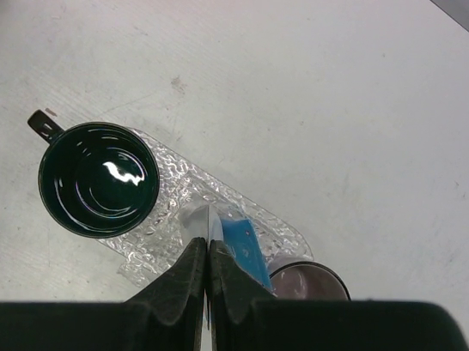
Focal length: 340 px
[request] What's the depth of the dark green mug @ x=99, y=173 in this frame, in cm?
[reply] The dark green mug @ x=99, y=173 lies at roughly 32.9 cm from the camera.
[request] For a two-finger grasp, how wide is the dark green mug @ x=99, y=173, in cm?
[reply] From the image, the width of the dark green mug @ x=99, y=173 is estimated at 8.8 cm.
